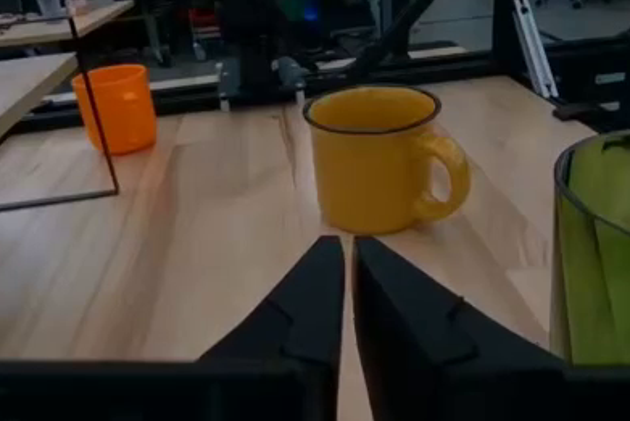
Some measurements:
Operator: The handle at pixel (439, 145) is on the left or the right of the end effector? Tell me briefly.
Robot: For the handle at pixel (439, 145), it's right.
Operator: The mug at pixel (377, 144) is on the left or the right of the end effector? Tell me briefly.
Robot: For the mug at pixel (377, 144), it's right.
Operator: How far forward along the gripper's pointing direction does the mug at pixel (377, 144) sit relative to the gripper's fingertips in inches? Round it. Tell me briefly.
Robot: 11 in.
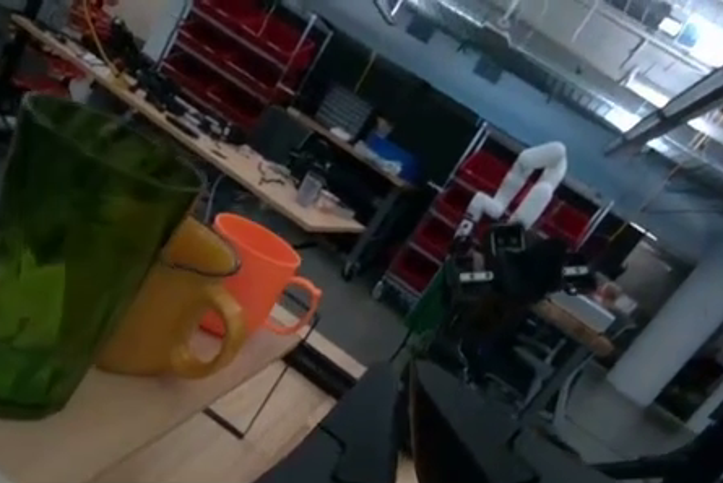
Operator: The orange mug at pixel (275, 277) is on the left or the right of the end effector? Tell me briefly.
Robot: For the orange mug at pixel (275, 277), it's left.
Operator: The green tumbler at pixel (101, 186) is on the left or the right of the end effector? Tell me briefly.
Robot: For the green tumbler, it's left.
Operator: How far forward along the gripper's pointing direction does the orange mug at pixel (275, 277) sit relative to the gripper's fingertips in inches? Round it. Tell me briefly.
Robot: 14 in.
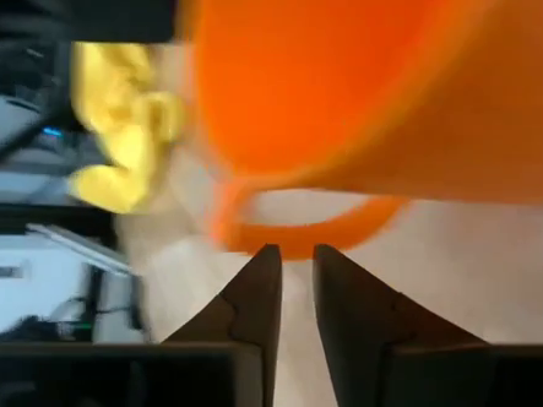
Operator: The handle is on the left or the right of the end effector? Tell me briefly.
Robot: For the handle, it's right.
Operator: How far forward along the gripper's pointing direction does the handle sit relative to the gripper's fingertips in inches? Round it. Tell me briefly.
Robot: 1 in.
